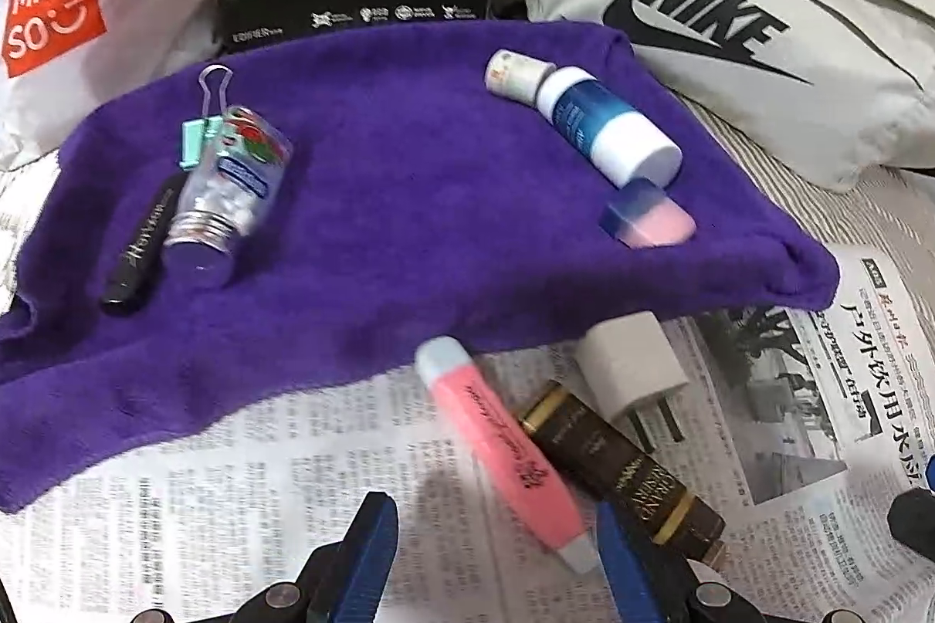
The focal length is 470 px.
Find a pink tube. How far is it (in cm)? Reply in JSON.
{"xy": [498, 450], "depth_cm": 14.2}
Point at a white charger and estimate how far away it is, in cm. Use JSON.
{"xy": [621, 365], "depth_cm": 14.8}
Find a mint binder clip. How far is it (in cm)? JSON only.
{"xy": [201, 137], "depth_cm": 18.6}
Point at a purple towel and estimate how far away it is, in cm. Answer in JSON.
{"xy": [390, 195], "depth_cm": 19.5}
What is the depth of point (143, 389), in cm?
12.0
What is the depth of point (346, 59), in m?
0.222
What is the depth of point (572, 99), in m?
0.201
